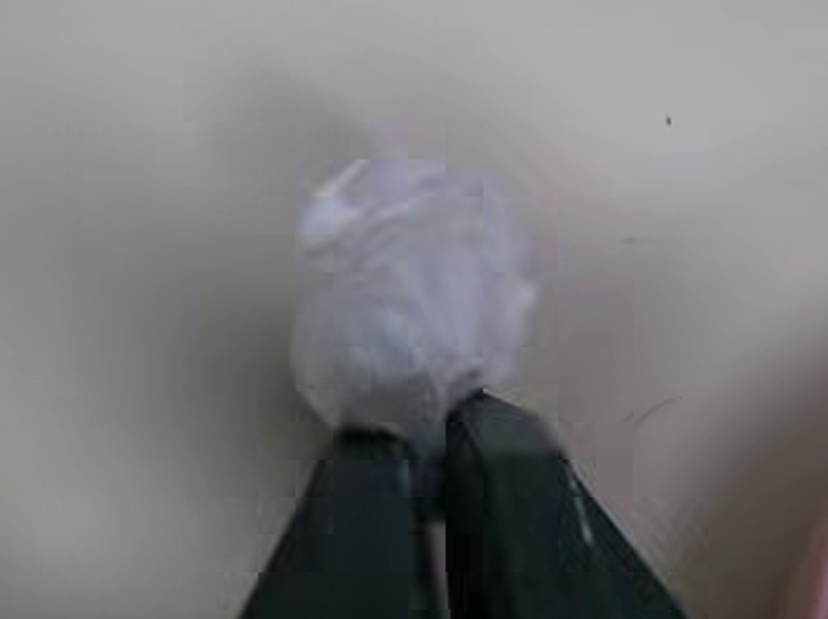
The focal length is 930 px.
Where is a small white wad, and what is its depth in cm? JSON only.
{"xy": [406, 287], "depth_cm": 8.9}
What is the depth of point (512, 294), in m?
0.10
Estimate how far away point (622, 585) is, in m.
0.07
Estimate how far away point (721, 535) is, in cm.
10.7
